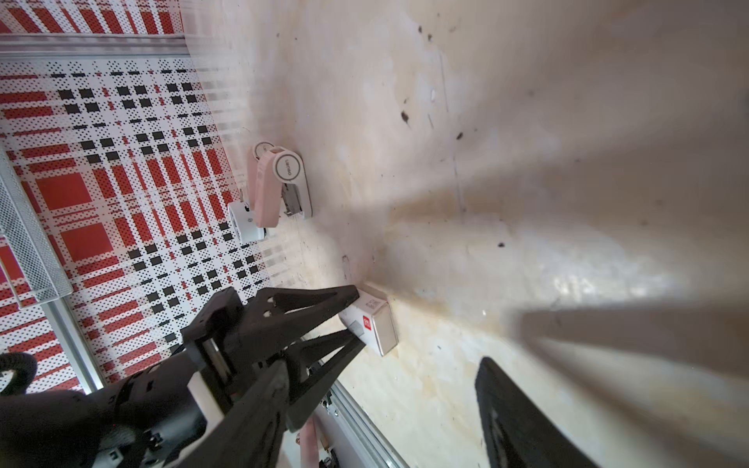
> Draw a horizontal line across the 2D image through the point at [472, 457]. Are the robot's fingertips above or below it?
above
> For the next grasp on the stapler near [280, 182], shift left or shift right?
left
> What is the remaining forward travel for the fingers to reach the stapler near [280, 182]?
0.159 metres
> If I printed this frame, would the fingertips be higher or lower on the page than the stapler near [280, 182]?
lower
